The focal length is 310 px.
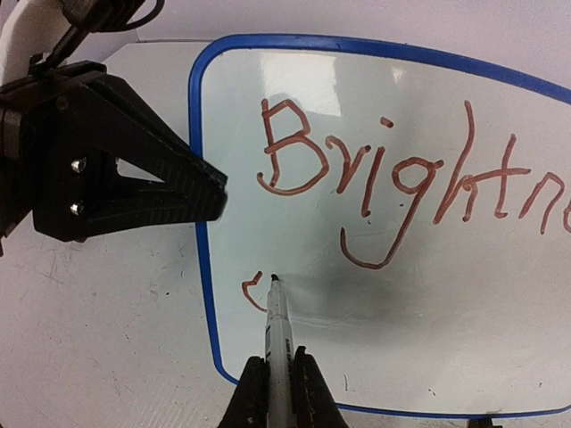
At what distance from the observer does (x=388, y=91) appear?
0.320 ft

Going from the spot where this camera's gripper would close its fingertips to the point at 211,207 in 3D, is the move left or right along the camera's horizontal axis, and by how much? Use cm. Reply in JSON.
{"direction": "left", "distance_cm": 3.1}

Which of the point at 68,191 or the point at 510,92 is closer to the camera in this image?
the point at 510,92

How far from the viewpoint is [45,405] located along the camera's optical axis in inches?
7.77

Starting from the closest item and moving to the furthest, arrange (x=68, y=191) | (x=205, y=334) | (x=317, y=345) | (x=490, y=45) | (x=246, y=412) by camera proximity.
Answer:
(x=246, y=412)
(x=68, y=191)
(x=317, y=345)
(x=205, y=334)
(x=490, y=45)

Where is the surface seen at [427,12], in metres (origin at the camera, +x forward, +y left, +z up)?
(0.385, -0.243, 0.329)

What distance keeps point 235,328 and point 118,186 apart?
101 millimetres

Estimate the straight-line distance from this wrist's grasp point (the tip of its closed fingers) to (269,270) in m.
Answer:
0.055

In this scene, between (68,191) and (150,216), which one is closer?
(68,191)

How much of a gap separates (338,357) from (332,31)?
53.9 cm

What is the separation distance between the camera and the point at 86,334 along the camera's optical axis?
24.2 centimetres

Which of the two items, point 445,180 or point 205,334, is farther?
point 205,334

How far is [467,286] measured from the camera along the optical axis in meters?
0.120

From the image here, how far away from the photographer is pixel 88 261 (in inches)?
11.38

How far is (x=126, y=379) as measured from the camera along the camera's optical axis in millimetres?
218

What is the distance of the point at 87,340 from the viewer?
23.9 cm

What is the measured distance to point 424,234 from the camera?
116mm

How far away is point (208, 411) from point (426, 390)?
0.161 meters

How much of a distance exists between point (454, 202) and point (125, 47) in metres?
0.827

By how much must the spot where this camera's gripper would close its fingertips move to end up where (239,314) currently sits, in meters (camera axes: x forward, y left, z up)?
(0.067, 0.024, -0.004)

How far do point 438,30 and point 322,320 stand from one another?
0.502 meters

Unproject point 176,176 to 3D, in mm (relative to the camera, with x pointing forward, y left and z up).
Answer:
(119, 41, 15)

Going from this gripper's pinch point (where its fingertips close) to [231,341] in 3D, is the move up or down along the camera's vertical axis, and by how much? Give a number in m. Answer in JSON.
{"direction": "down", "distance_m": 0.026}

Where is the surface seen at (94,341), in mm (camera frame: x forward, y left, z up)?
(238, 174, -121)

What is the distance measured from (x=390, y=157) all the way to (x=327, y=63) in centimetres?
4.1

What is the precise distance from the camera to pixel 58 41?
0.303ft

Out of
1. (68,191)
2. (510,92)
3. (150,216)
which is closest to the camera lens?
(510,92)
